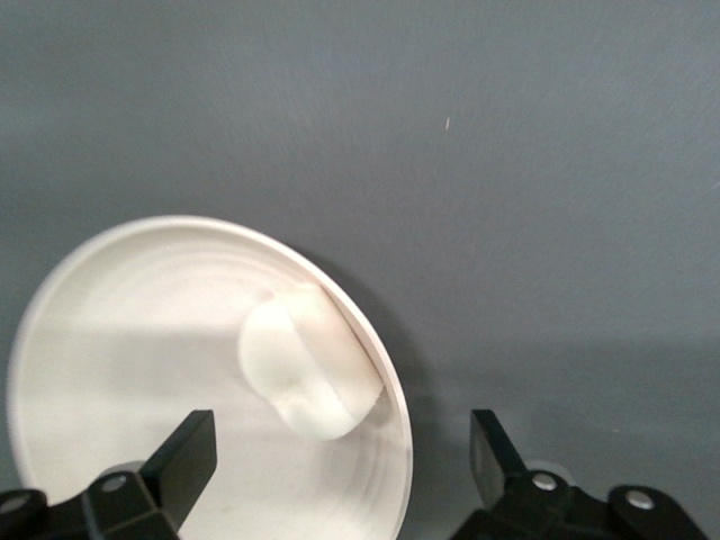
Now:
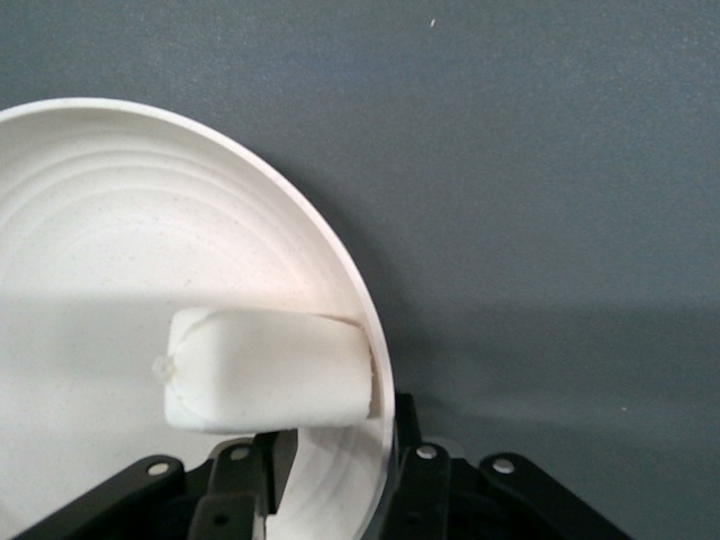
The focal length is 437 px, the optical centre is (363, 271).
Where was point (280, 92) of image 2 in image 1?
[327, 175]
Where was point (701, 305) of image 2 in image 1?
[676, 343]
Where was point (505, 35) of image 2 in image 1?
[503, 129]
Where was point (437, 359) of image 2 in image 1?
[454, 387]
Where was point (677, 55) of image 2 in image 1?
[641, 143]
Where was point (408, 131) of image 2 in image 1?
[428, 203]
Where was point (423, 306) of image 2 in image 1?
[442, 343]
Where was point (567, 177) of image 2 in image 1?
[557, 238]
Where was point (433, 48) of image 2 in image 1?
[446, 140]
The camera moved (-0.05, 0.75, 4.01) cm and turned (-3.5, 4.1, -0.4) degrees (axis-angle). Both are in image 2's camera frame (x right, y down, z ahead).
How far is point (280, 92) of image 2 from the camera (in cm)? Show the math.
Match in image 1: (327, 175)
Lens distortion: small
Without the rotation = (327, 175) rotated by (3.5, -4.1, 0.4) degrees = (295, 145)
Shift in y = 145 - 92 = 53 px
Pixels from centre = 145 - 271 = -126 px
Depth = (focal length * move down - pixels from centre * move ahead) / shift = (437 * 0.75 - (-126) * 4.01) / 53 = (327.75 - (-505.26)) / 53 = 833.01 / 53 = 15.7 cm
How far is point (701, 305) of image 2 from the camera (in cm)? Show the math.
Match in image 1: (676, 343)
Lens distortion: small
Without the rotation = (676, 343) rotated by (3.5, -4.1, 0.4) degrees = (628, 315)
Shift in x = 628 - 701 = -73 px
Pixels from centre = 628 - 363 = 265 px
Depth = (focal length * move right - pixels from centre * move ahead) / shift = (437 * (-0.05) - 265 * 4.01) / (-73) = (-21.85 - 1062.65) / (-73) = -1084.5 / (-73) = 14.9 cm
